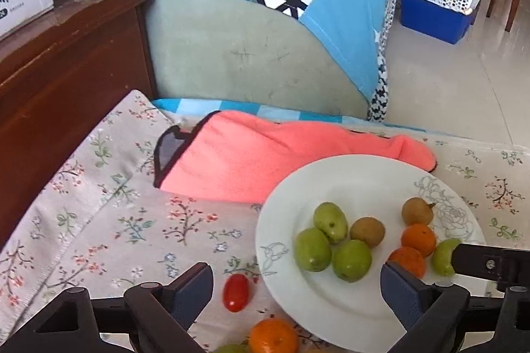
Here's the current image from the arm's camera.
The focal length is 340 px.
the on-screen vertical direction for getting the pink towel at x=240, y=155 to the green fruit at x=311, y=244 is down
To place the white plate at x=346, y=314 at the pink towel at x=240, y=155, the robot would have to move it horizontally to the left in the image.
The move from the small orange at x=273, y=339 to the pink towel at x=240, y=155 in camera left/right, up/down and forward/back is 1.6 inches left, 5.1 inches up and 4.9 inches forward.
